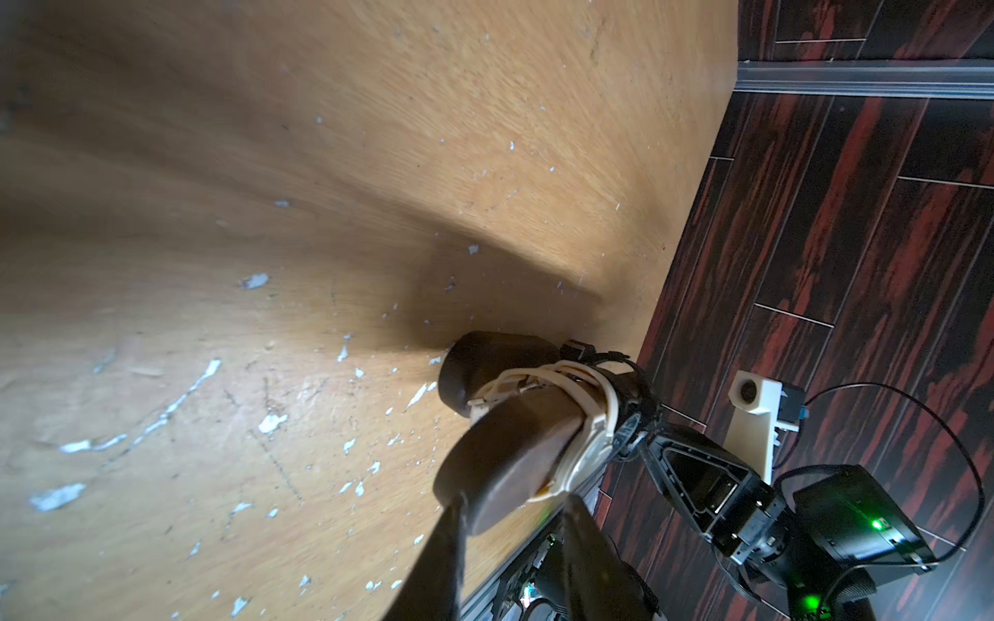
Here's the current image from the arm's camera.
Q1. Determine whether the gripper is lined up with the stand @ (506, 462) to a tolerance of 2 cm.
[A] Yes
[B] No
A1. A

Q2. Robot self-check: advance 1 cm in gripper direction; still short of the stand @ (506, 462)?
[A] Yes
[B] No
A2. A

